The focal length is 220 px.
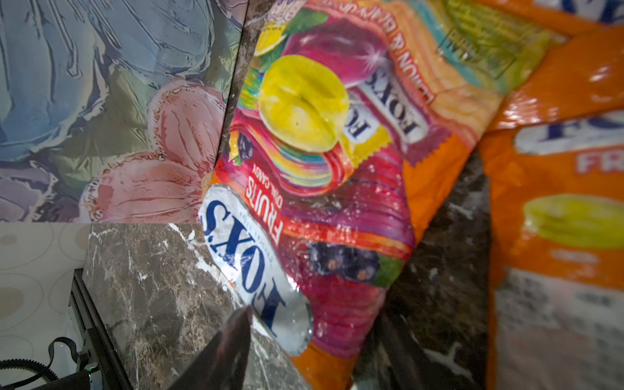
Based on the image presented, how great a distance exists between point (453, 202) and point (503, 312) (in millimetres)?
37

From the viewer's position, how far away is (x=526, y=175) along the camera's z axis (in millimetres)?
60

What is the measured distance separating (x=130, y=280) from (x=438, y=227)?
1.164ft

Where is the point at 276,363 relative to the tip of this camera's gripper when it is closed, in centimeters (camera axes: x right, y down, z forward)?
(-2.0, 4.4, 3.4)

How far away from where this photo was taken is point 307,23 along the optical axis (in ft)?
0.295

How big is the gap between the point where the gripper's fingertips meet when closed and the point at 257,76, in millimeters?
107

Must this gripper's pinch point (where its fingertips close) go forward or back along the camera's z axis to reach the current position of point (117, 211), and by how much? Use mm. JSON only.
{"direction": "forward", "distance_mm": 38}

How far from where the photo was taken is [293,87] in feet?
0.284

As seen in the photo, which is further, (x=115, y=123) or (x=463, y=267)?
(x=115, y=123)

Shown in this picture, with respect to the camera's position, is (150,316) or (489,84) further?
(150,316)

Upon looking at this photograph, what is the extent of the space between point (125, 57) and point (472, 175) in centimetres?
18.1

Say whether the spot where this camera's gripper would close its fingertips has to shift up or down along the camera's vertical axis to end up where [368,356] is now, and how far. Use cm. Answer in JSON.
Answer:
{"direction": "down", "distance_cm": 1.9}

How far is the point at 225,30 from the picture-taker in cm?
17.0

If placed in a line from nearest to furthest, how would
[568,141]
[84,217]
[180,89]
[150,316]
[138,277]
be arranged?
1. [568,141]
2. [84,217]
3. [180,89]
4. [150,316]
5. [138,277]

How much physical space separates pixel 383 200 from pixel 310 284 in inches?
1.49

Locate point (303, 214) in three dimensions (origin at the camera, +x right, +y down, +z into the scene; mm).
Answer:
(-3, 7, 80)

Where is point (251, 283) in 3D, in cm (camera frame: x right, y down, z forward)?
(-2.8, 3.9, 10.1)

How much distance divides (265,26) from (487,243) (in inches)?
5.27

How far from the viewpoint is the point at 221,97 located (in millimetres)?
176

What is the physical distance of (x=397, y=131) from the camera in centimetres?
6.8

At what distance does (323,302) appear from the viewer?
0.077 meters

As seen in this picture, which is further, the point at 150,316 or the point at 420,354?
the point at 150,316

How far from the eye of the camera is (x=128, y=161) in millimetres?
130

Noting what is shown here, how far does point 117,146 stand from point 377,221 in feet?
0.485

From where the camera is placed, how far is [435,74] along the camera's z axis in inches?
2.68

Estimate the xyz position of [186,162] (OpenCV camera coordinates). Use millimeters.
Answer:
(-91, -21, 158)

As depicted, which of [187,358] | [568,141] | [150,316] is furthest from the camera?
[150,316]
